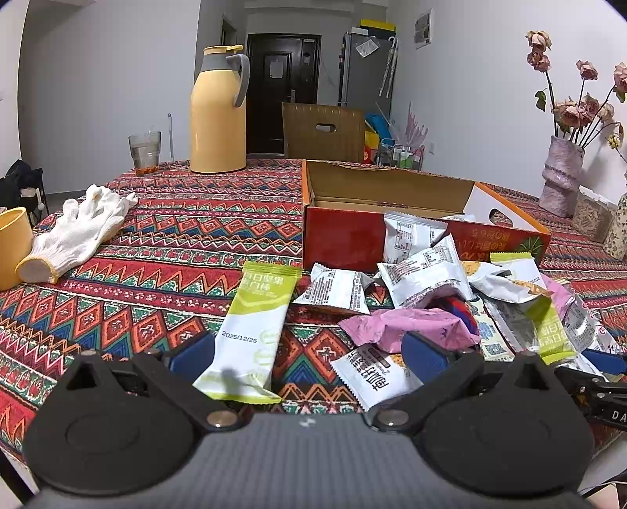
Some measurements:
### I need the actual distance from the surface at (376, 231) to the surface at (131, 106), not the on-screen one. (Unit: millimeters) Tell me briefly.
Just about 3105 mm.

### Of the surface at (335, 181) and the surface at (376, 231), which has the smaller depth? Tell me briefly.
The surface at (376, 231) is nearer the lens.

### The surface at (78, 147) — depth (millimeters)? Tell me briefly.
Maybe 2350 mm.

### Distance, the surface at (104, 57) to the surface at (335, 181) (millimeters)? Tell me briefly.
Just about 3245 mm.

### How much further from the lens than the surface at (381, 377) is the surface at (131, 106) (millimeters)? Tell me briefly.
Roughly 2084 mm.

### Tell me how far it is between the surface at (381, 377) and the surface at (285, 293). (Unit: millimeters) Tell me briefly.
Close to 108 mm.

